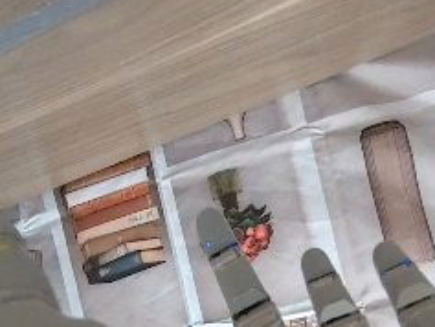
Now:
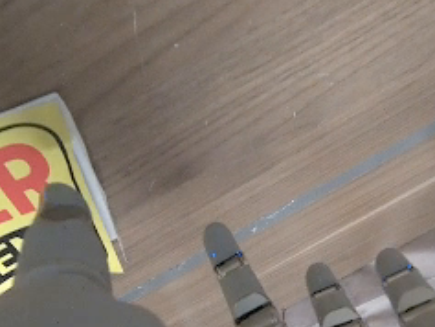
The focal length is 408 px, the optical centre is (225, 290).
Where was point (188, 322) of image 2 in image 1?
[122, 95]
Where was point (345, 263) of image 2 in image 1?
[313, 61]
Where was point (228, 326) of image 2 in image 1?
[176, 115]
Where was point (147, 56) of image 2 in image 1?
out of view
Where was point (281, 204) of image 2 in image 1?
out of view
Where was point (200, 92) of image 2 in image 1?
out of view
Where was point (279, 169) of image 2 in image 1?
out of view
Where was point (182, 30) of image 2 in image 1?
out of view
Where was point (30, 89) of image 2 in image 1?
out of view
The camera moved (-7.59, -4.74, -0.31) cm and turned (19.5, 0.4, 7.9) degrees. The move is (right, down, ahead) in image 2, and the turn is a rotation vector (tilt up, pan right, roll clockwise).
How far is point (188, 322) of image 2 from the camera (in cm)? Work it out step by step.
Match in image 1: (122, 95)
Lens distortion: small, but non-square pixels can throw off triangulation
Estimated depth ≈ 42.7 cm
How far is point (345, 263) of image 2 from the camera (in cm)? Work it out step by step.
Match in image 1: (313, 61)
Lens distortion: small, but non-square pixels can throw off triangulation
Estimated depth ≈ 49.6 cm
